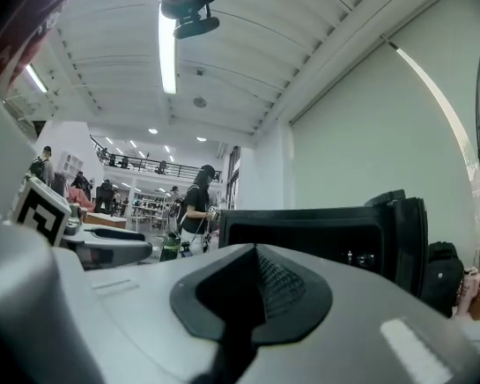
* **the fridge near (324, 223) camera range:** 0.21 metres
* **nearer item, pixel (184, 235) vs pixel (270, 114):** Pixel (184, 235)
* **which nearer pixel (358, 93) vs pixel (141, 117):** Pixel (358, 93)
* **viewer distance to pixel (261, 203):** 2.26 metres
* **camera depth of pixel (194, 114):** 2.36 metres
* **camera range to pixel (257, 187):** 2.53 metres
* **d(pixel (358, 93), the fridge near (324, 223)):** 1.55 metres
